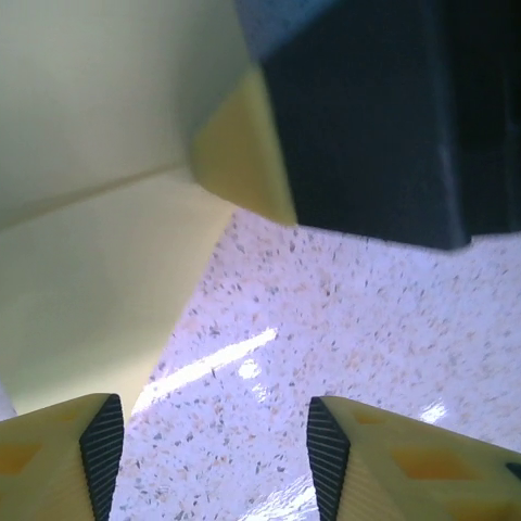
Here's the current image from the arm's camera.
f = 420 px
[INFO] gripper tip distance to the yellow slab located at x=27, y=103: 0.10 m.
